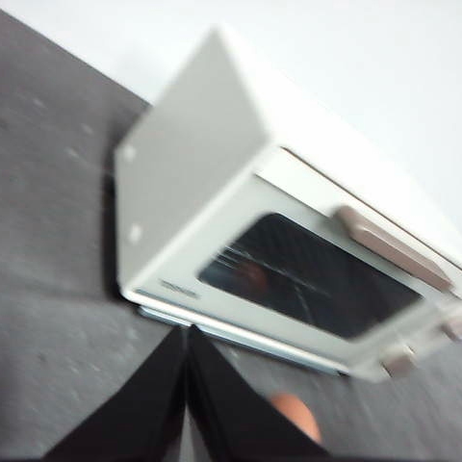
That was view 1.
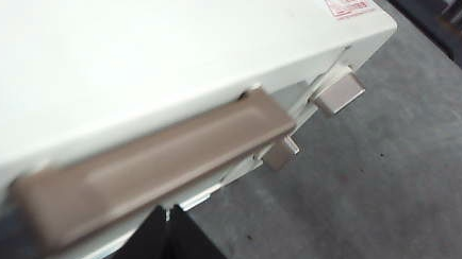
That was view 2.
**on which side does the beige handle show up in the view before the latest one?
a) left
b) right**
b

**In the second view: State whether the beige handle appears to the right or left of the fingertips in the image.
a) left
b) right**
a

